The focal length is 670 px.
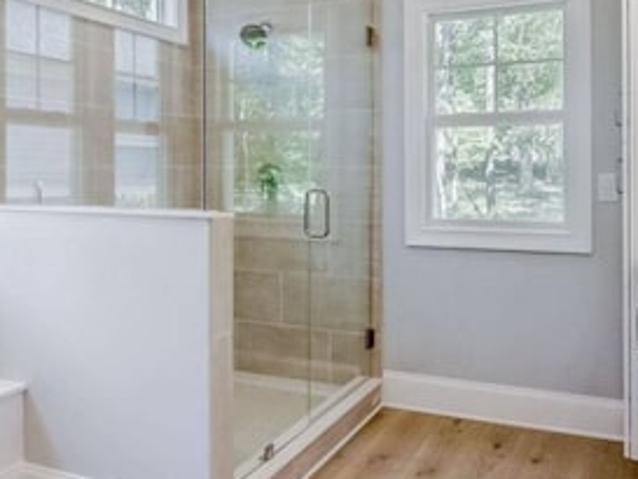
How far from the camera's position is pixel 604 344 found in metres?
3.26

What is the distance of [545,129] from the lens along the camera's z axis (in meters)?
3.29

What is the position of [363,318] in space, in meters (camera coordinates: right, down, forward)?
(0.23, 0.41, 3.66)

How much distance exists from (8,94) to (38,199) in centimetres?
46

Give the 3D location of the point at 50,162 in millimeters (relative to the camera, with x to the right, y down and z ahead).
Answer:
(-1199, -349, 2928)

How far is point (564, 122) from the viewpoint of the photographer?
3.23 m

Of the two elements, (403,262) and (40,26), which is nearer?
(40,26)

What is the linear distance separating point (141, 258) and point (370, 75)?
185cm

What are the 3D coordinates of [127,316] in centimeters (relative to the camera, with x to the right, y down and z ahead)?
(-64, 25, 224)

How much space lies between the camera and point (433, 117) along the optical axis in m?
3.48

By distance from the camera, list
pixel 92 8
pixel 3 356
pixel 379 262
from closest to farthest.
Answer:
pixel 3 356
pixel 92 8
pixel 379 262

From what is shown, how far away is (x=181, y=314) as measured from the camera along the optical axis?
2.16 meters

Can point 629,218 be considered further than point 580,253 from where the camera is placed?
No

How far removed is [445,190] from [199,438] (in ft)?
6.25

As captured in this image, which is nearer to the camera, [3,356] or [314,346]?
[3,356]

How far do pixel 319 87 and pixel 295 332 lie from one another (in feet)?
4.08

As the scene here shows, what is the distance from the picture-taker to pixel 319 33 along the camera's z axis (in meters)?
3.34

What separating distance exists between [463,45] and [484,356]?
5.17 ft

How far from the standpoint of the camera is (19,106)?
2811 millimetres

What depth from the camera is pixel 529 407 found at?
339cm

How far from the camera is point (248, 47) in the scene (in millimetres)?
3219

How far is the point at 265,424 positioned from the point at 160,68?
1794 mm

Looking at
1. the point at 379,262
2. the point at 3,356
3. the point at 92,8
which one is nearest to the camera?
the point at 3,356
